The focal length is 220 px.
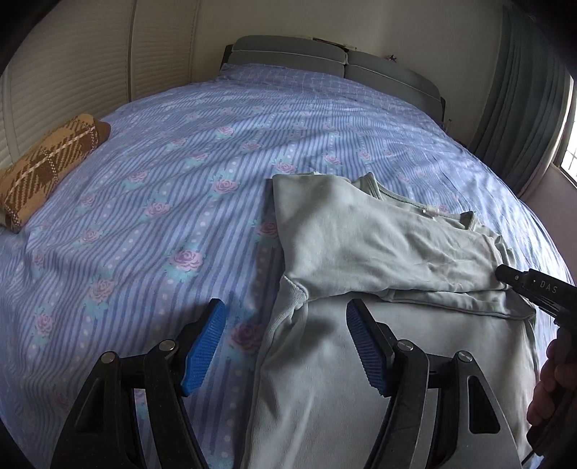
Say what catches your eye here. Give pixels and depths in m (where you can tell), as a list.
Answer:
- flowered blue bedspread (144, 217): 0.155 m
- folded brown plaid cloth (47, 166)
- pale green long-sleeved shirt (379, 245): 0.161 m
- grey headboard (325, 61): 1.212 m

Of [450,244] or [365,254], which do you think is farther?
[450,244]

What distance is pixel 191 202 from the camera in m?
0.173

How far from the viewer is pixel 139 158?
215 mm

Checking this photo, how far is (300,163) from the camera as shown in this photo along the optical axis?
0.238 metres

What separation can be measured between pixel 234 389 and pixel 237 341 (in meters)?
0.027

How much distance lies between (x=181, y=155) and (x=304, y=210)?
0.163 m

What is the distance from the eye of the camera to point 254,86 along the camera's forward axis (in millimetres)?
768

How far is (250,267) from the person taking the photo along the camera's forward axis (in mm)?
143

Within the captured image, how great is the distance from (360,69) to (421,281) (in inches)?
70.91

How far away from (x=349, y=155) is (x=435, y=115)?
1790mm

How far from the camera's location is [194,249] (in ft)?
0.472

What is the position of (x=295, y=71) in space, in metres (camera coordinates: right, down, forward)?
(0.063, -1.070, 1.060)

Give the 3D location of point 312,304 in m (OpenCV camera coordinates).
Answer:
(0.016, 0.036, 0.130)

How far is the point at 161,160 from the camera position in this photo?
0.214m

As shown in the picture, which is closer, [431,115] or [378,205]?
[378,205]

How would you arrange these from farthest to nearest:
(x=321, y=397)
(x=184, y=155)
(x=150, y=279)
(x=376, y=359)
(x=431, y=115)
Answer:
1. (x=431, y=115)
2. (x=184, y=155)
3. (x=150, y=279)
4. (x=321, y=397)
5. (x=376, y=359)

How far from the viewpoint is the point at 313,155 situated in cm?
25.1
